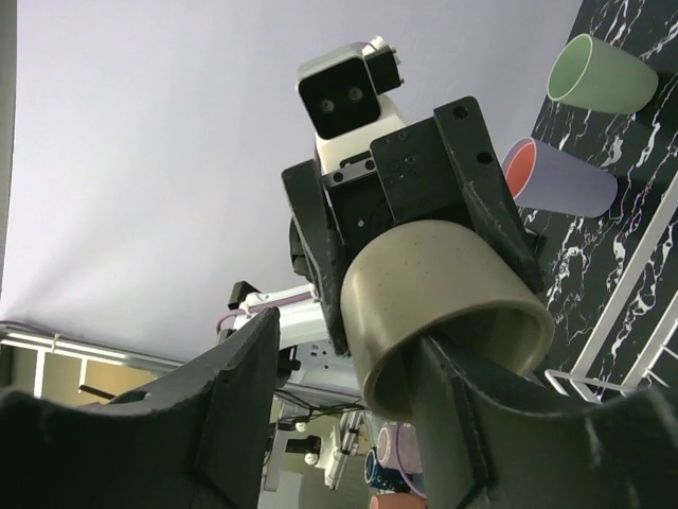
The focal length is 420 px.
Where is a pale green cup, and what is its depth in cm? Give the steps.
Pixel: (596, 76)
Edge pixels: (556, 61), (647, 102)
Size in pixels = √((647 - 556)² + (102 - 61)²) = 100 px
Actual size ≈ 11.9 cm
Depth = focal length · actual size / size in pixels = 420 · 11.9 / 100 = 50.0 cm
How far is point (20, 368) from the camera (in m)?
2.467
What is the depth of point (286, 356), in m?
0.508
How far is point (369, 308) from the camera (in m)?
0.135
